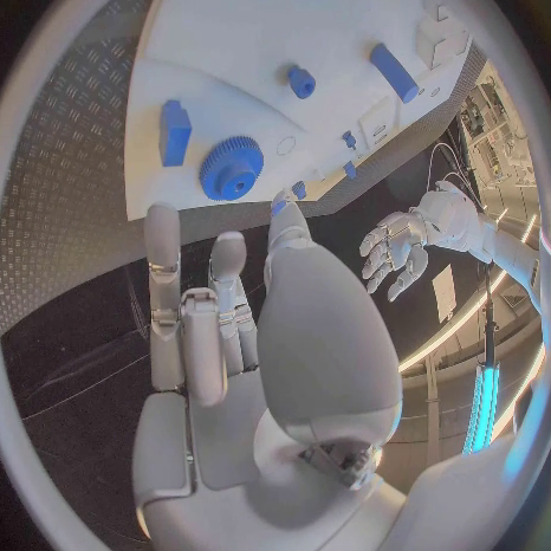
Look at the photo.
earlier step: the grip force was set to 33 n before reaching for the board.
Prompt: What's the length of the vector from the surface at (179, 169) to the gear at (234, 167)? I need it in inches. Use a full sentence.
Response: The distance separating the surface at (179, 169) and the gear at (234, 167) is roughly 1.8 in.

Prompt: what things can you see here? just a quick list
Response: two robot hands, a white board, blue parts, light strips, dark floor

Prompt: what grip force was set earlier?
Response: it was set to 33 n.

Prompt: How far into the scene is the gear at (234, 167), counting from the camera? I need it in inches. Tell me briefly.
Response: The gear at (234, 167) sits 4.6 in from the camera.

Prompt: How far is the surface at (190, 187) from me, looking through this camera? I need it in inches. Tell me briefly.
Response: The depth at the surface at (190, 187) is 5.2 in.

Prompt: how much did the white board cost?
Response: i can't tell what it cost from a photo.

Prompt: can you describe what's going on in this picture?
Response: a grey robot hand is reaching toward a white board that has several blue parts on it, including a toothed gear. another robot hand is visible off to the right. the view is round and distorted like a fisheye lens, with a dark floor and some bright light strips in the background.

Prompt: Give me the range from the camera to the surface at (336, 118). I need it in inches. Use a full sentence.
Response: In this image, the depth of the surface at (336, 118) is roughly 5.6 in.

